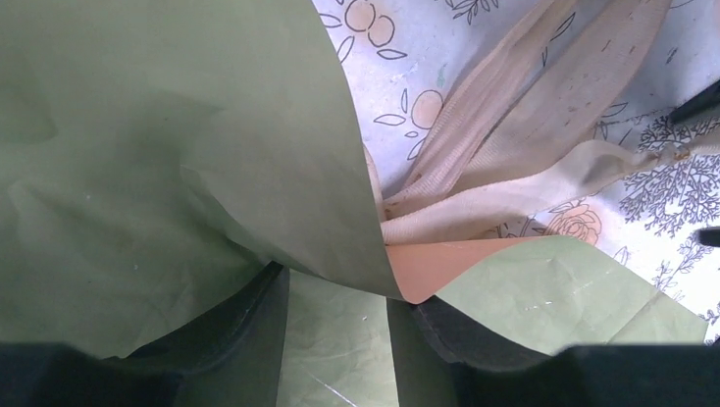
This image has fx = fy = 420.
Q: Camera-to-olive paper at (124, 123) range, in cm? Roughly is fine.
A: 13 cm
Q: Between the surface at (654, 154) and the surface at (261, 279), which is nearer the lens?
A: the surface at (261, 279)
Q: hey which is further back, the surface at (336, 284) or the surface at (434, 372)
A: the surface at (336, 284)
